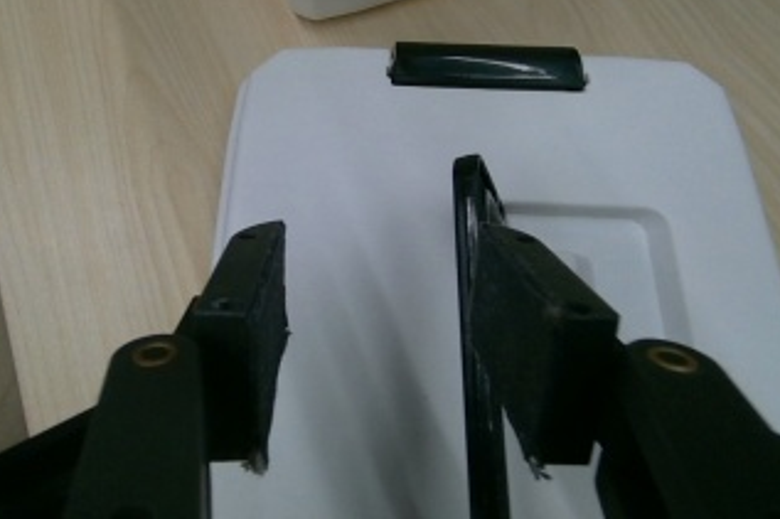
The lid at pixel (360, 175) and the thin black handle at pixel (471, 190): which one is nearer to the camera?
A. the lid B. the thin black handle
B. the thin black handle
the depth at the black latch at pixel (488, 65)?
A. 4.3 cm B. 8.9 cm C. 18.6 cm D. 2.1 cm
C. 18.6 cm
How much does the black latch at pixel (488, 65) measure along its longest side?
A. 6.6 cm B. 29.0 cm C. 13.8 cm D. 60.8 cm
A. 6.6 cm
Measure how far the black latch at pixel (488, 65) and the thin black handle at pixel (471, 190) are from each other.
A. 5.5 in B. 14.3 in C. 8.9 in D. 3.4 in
D. 3.4 in
